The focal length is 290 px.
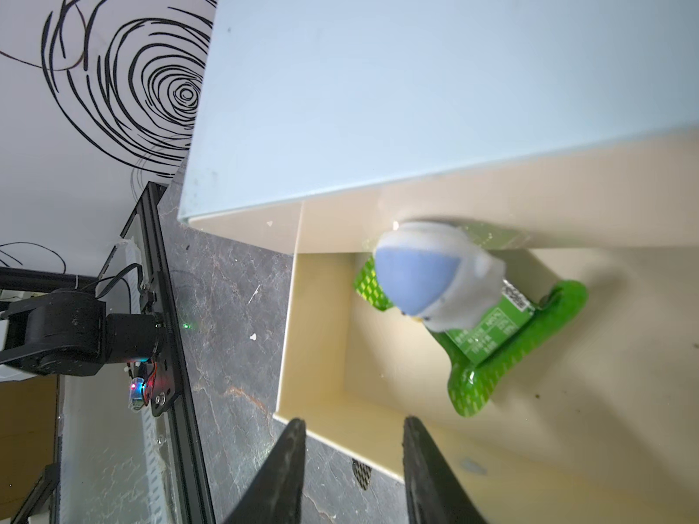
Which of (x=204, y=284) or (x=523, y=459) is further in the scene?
(x=204, y=284)

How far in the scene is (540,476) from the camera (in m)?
0.106

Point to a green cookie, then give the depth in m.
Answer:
(509, 350), 0.114 m

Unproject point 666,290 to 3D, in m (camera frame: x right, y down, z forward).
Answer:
(0.110, 0.009, 0.101)

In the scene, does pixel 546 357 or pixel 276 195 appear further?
pixel 546 357

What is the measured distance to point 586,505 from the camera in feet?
0.308

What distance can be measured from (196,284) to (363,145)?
1.402ft

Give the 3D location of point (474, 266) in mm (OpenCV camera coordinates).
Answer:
(26, 1, 62)

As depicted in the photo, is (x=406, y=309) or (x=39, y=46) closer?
(x=406, y=309)

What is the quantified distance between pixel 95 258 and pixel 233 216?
0.787 metres

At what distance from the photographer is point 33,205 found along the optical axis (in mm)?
532

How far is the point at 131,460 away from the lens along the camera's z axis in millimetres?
434

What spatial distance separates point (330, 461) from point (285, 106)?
0.252m

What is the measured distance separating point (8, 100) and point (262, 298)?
1.581 ft

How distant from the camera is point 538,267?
12.4 centimetres

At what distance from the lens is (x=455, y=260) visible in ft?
0.196

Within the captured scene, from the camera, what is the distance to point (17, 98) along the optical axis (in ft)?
1.407

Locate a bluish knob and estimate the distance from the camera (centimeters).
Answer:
(430,276), 6.0 centimeters

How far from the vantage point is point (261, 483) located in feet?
0.221
